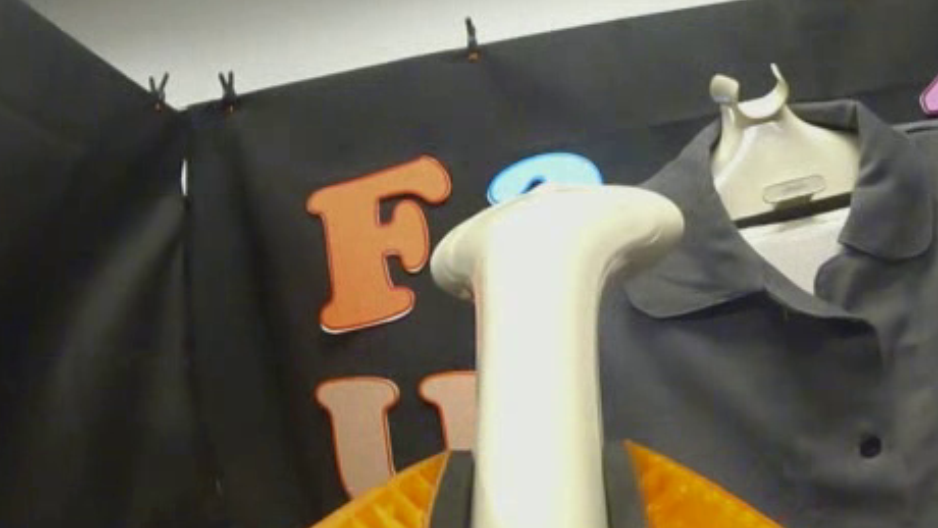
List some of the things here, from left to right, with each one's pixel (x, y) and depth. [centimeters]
- orange letter F: [374, 221], 116.6 cm
- blue number 2: [518, 178], 114.7 cm
- white clothes hanger: [767, 160], 49.2 cm

